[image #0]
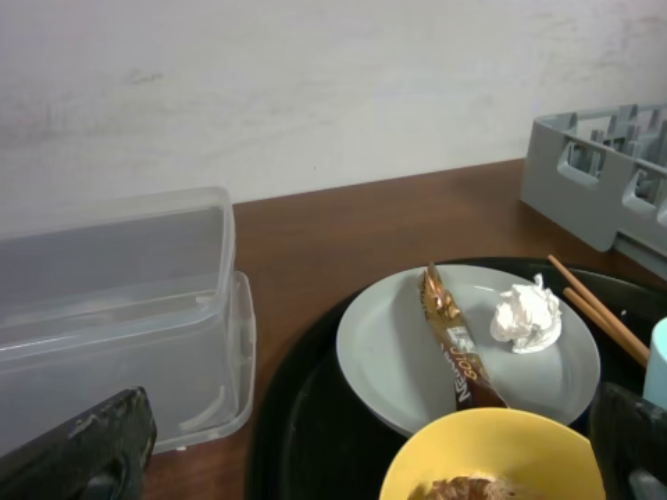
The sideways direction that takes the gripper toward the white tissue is right.
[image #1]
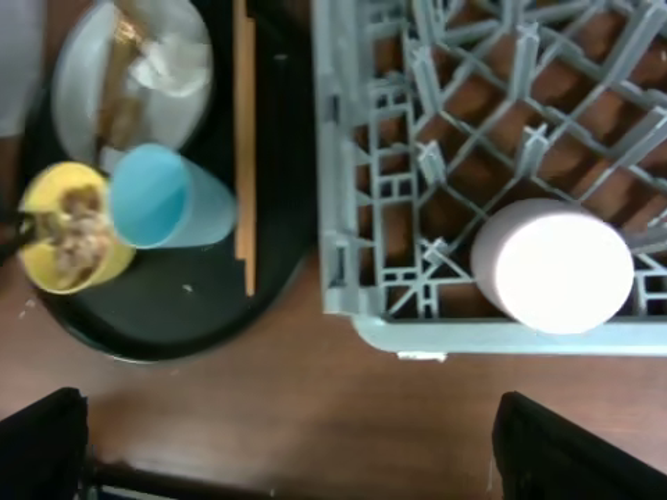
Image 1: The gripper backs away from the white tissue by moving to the right.
